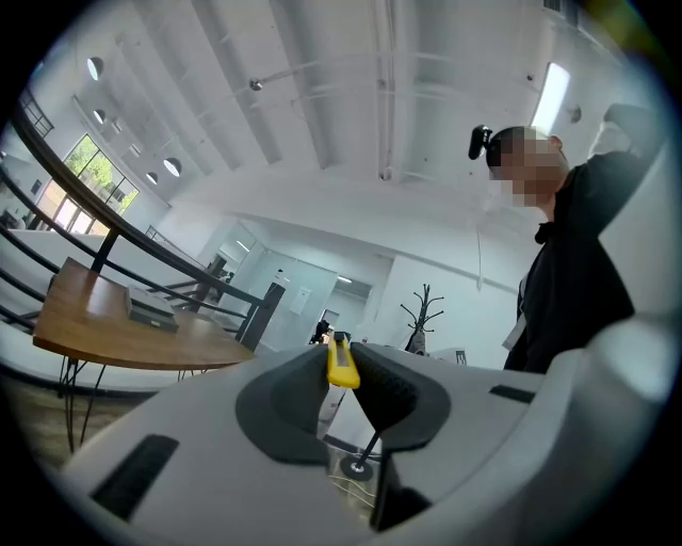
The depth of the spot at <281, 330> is 375 centimeters.
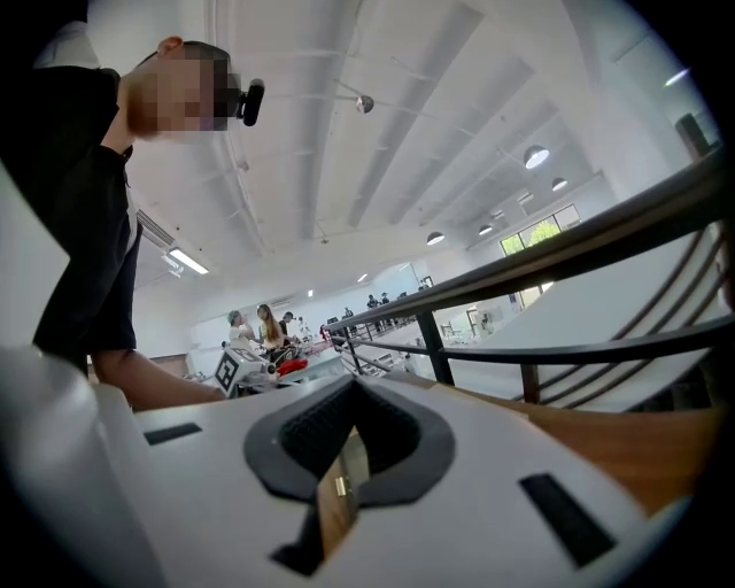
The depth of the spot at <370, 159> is 298 centimeters.
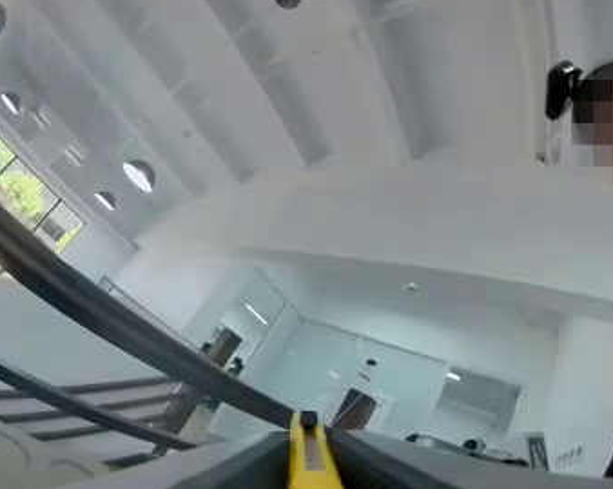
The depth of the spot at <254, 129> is 387 centimeters.
